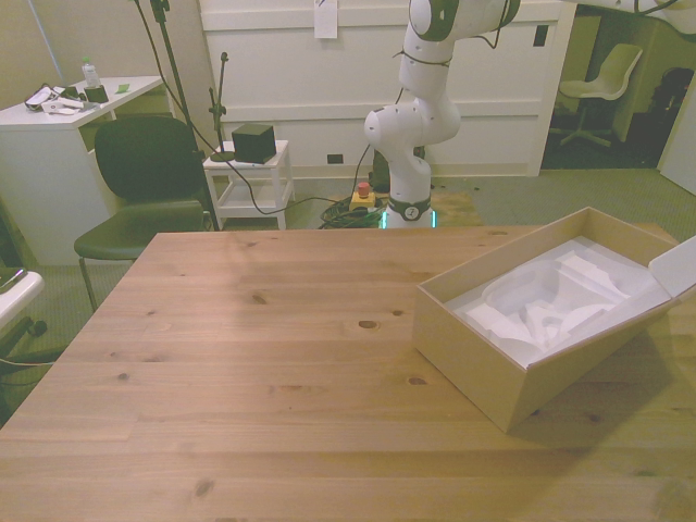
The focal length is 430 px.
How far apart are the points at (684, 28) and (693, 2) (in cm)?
6.5
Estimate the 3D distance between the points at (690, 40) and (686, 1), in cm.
10.6
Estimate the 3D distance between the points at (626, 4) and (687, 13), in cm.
13.1
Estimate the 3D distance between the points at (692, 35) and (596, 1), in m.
0.148
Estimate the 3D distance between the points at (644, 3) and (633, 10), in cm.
1.7
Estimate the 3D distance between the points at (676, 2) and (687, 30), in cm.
7.5
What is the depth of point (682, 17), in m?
0.504
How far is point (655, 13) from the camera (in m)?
0.579
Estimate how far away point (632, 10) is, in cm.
60.0
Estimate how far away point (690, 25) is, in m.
0.515
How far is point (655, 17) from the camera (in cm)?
58.9
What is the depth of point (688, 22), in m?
0.509
